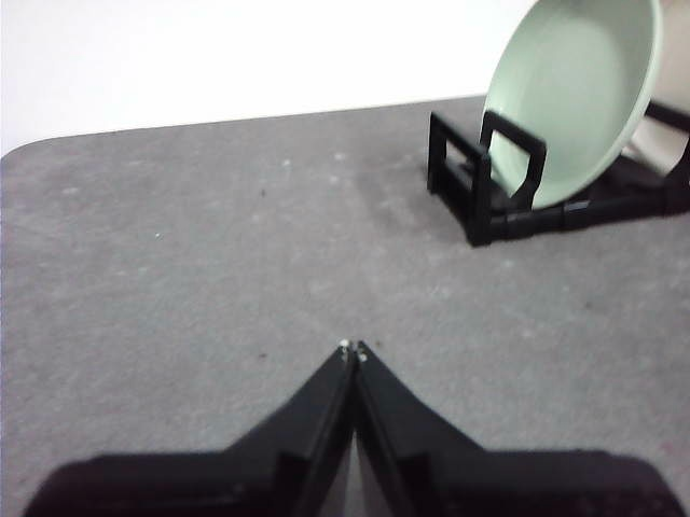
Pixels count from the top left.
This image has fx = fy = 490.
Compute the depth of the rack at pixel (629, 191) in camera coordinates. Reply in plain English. I'd say 449 millimetres.
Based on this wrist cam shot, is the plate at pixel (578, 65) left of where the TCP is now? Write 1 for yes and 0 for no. 0
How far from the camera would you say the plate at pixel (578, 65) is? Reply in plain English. Its depth is about 431 millimetres.
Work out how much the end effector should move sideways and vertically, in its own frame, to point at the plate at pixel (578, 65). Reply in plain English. Move 197 millimetres right and 80 millimetres up.
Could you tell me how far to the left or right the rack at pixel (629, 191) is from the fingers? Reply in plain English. Maybe 252 millimetres right.
